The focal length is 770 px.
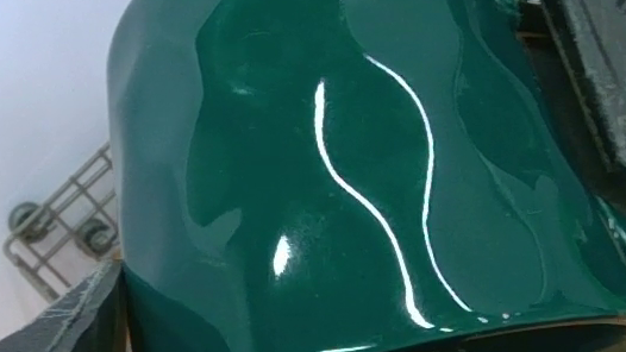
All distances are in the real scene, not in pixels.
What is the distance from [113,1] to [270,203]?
19.77 inches

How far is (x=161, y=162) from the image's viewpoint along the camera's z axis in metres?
0.128

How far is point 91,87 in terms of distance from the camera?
0.589 metres

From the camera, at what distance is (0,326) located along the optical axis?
610mm

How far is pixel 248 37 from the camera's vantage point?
0.126 metres

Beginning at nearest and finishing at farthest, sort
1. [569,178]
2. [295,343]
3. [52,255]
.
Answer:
1. [295,343]
2. [569,178]
3. [52,255]

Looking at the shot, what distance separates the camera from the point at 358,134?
0.118 metres

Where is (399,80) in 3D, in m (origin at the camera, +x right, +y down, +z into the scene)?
(0.013, -0.015, 0.122)

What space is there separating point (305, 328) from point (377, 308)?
0.010 metres

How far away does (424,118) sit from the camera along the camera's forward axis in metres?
0.119

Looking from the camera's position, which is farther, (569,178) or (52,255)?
(52,255)

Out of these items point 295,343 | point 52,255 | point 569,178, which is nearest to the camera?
point 295,343

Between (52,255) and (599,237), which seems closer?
(599,237)

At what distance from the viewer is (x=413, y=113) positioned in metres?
0.120

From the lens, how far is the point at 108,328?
12.0 cm

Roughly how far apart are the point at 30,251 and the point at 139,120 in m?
0.493

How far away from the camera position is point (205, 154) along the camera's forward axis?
4.80 inches

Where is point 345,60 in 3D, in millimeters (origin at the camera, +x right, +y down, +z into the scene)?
(5, -18, 122)

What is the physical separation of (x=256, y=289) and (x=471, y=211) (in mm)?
33

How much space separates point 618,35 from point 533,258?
0.193 feet

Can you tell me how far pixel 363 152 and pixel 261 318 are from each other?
0.094 feet

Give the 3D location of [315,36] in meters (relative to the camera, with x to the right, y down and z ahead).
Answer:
(0.000, -0.022, 0.124)
